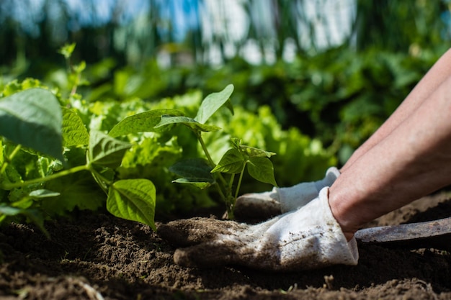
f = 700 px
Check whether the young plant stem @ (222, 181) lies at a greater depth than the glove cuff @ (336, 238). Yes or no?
yes
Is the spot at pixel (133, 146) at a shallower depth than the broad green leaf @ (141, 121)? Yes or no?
no
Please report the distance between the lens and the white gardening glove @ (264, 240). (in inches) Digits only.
31.4
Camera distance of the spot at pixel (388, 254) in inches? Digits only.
32.7
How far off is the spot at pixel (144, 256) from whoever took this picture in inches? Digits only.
32.1
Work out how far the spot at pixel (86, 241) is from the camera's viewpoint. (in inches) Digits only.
33.2
